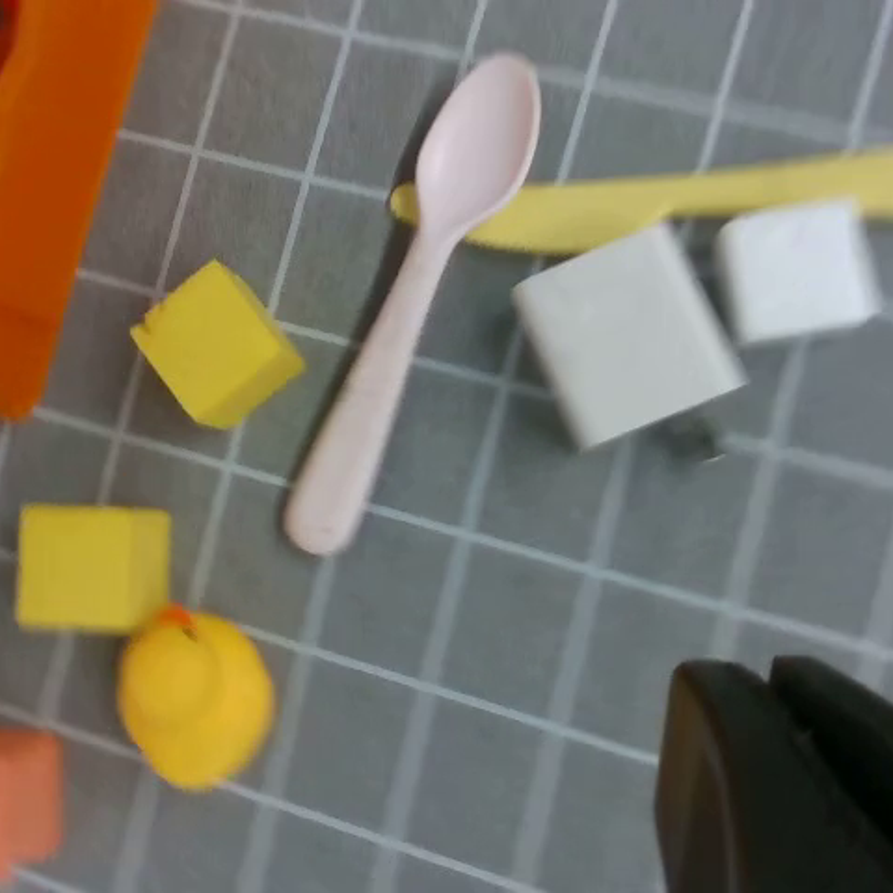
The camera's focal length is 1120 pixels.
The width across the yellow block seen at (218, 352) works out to 3.7 cm.
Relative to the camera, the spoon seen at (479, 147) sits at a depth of 35.0 cm.
